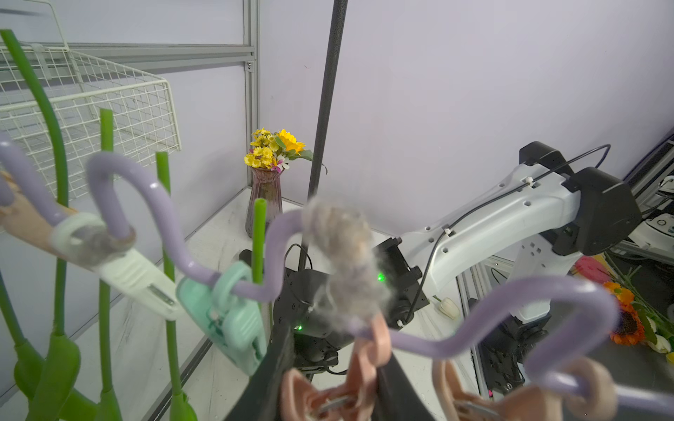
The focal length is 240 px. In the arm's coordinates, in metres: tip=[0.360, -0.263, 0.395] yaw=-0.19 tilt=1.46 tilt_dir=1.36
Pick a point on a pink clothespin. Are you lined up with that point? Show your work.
Pink clothespin: at (364, 364)
Where the gripper would land, going straight down: (331, 341)
Gap right in the image ≈ 0.008 m
Gap up in the image ≈ -0.016 m
Image right, in the arm's axes = (cos(yaw), sin(yaw)) = (cos(-0.19), sin(-0.19)) = (0.982, -0.189)
Image up, in the arm's axes = (-sin(yaw), cos(yaw)) = (0.189, 0.982)
Move = gap right · image right + gap up · image up = 0.008 · (0.982, -0.189) + (-0.016) · (0.189, 0.982) = (0.005, -0.017) m
Target = tip + move = (0.360, -0.263) + (0.005, -0.017) = (0.365, -0.280) m
Distance to move = √(0.005² + (-0.017)²) = 0.018 m
Lined up (within 0.02 m)? 0.018 < 0.02, so yes
